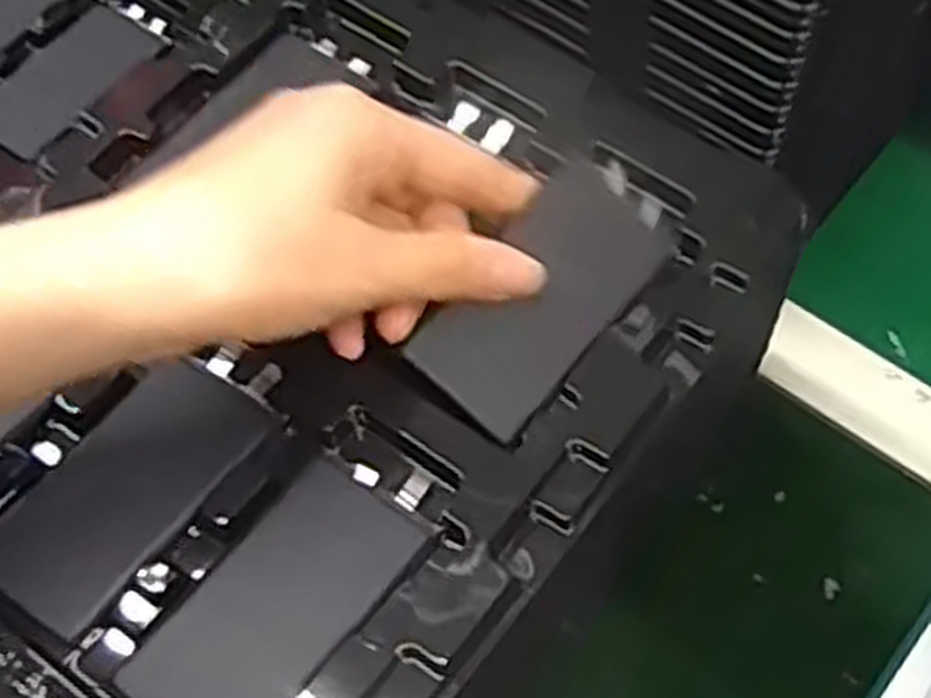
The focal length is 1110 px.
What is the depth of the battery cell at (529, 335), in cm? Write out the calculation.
Endpoints: (628, 187), (441, 402)
Actual size ~ 8.6 cm
Apparent size = sqrt((628 - 441)**2 + (402 - 187)**2) = 285 px
Distance = focal length * actual size / apparent size = 1110 * 8.6 / 285 = 33.5 cm
